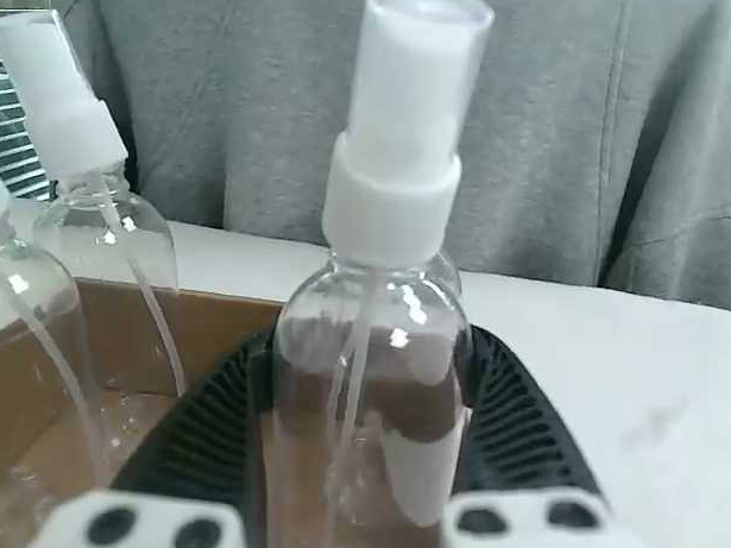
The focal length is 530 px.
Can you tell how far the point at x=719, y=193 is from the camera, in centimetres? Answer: about 37.5 centimetres
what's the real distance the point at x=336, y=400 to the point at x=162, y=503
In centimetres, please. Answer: about 4.8 centimetres
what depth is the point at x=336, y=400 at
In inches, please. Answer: about 4.7 inches
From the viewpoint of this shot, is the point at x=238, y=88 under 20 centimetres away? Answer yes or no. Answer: no
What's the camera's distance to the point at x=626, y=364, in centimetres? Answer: about 32.6 centimetres
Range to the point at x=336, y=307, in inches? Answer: about 4.5 inches
